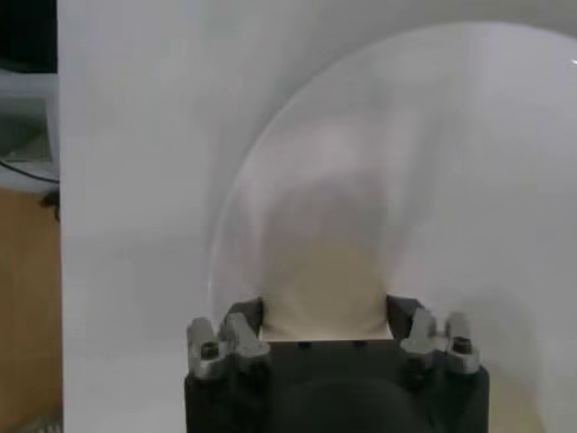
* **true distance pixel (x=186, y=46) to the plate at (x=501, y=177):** 21.7 centimeters
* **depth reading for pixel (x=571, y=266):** 23.3 centimeters
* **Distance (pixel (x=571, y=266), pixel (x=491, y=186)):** 7.3 centimeters
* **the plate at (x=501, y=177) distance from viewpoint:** 23.4 centimeters
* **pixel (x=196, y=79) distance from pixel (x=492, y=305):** 23.9 centimeters
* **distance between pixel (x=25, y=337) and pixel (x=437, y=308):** 113.7 centimeters
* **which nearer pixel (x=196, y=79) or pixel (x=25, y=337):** Pixel (x=196, y=79)
